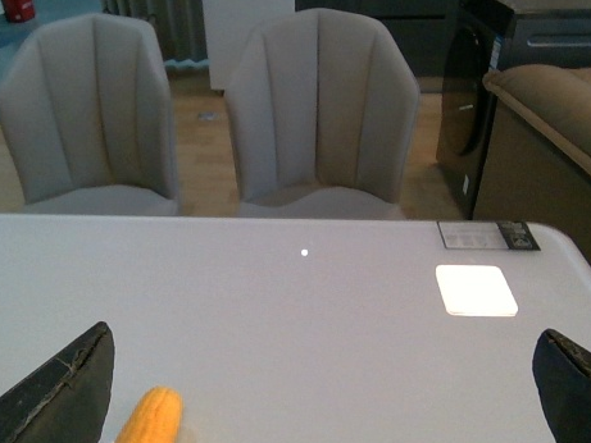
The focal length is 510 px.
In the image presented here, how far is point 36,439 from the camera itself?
0.234 ft

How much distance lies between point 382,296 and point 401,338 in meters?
0.078

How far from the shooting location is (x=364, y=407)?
0.507 meters

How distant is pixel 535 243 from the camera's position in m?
0.755

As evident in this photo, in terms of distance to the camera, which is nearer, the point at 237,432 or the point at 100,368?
the point at 100,368

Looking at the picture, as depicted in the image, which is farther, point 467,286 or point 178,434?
point 467,286

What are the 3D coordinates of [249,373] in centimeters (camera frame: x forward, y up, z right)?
(54.0, -16.2, -4.9)

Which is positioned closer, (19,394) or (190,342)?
(19,394)

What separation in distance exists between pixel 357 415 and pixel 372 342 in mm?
107

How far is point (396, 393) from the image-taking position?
525 millimetres

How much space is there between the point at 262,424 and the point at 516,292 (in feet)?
1.264

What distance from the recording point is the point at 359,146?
4.227ft

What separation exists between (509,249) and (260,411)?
17.78 inches

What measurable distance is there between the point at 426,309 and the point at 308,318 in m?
0.149

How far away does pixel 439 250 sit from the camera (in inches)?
29.52

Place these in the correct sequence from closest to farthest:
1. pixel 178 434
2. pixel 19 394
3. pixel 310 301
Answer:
pixel 19 394, pixel 178 434, pixel 310 301

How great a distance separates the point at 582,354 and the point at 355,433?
42.8 cm

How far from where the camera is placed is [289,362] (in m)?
0.557

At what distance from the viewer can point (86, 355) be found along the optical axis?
0.283 ft

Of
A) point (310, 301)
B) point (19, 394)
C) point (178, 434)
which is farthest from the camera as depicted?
point (310, 301)

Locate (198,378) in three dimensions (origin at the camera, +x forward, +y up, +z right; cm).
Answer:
(52.9, -16.5, -10.2)

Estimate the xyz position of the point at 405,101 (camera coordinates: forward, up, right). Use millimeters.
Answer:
(1161, 270, 248)

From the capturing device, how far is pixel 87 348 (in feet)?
0.287
